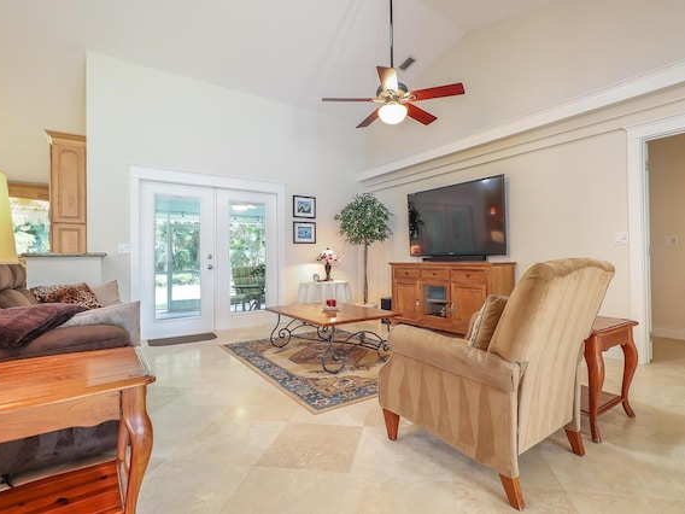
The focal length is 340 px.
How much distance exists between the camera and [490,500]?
4.54 feet

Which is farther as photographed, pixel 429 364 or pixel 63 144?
pixel 63 144

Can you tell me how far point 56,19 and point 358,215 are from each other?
159 inches

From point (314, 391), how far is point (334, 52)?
13.5ft

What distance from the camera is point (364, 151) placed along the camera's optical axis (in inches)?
246

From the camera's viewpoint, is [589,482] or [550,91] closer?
[589,482]

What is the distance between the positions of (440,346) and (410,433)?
724 mm

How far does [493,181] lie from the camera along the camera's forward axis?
396 cm

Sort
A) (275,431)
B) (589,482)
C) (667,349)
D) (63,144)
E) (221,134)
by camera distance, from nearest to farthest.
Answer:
(589,482), (275,431), (667,349), (63,144), (221,134)

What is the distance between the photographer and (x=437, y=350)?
1538 millimetres

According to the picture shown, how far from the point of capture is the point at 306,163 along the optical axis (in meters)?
5.62

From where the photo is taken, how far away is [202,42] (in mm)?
4136

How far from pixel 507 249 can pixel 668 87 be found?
6.42ft

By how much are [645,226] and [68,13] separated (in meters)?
5.99

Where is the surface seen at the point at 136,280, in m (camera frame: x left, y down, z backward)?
(2.53, 0.29, -4.37)

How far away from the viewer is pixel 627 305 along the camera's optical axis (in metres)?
3.09

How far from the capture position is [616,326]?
185cm

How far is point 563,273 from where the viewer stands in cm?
129

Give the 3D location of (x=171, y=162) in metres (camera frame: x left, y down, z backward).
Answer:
(2.20, -1.22, -4.56)

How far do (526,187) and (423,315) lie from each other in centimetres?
196

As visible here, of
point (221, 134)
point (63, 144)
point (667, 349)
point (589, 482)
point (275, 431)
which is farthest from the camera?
point (221, 134)

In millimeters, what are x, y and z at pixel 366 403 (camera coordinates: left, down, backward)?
(-163, 996, -2337)

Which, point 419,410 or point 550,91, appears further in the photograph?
point 550,91
